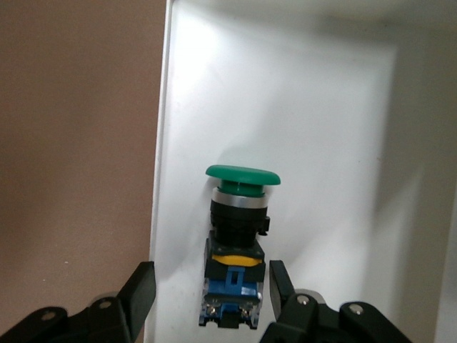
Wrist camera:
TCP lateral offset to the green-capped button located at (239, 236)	Right: 15 mm.
